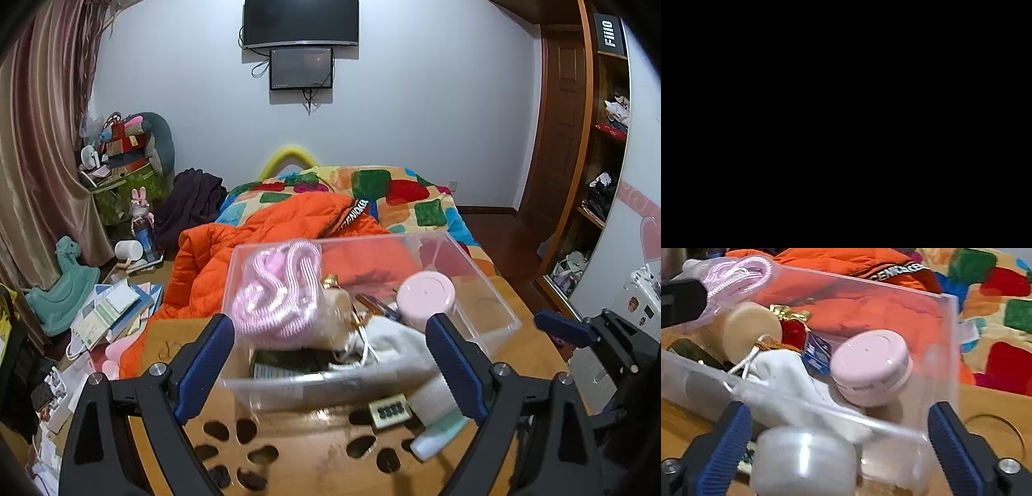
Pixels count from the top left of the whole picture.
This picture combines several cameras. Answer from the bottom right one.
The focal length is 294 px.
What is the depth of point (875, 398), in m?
0.204
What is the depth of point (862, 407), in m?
0.217
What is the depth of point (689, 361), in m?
0.180
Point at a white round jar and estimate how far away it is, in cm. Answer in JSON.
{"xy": [804, 467], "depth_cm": 14.2}
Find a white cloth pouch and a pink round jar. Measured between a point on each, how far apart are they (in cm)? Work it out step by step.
White cloth pouch: pixel (786, 383), depth ≈ 18.7 cm
Pink round jar: pixel (874, 369), depth ≈ 20.3 cm
Difference across the image ≈ 5.9 cm
Depth difference = 20.3 − 18.7 = 1.6 cm
Total distance = √(difference across the image² + depth difference²) = √(5.9² + 1.6²) = 6.1 cm
